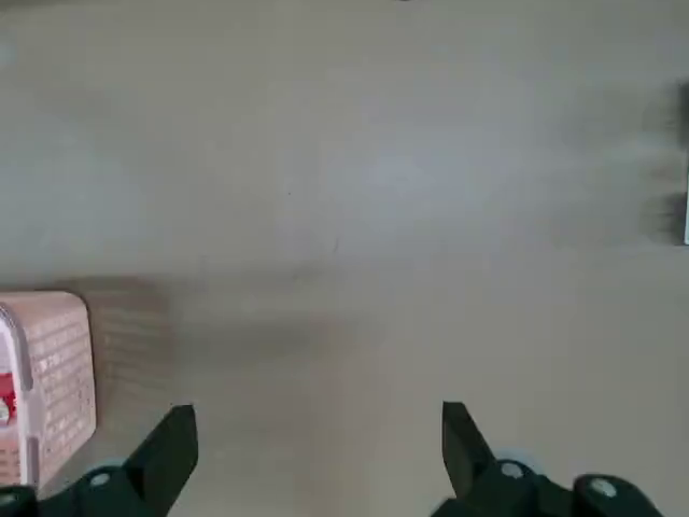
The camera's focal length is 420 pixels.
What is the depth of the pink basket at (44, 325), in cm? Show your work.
Actual size: about 23.1 cm
Edges: (47, 292), (47, 479)
Size in the image = 479 - 292 = 187 px
Distance = focal length * actual size / size in the image = 420 * 23.1 / 187 = 51.9 cm
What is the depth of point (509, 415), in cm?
62.2
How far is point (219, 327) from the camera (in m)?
0.61
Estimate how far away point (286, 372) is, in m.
0.62
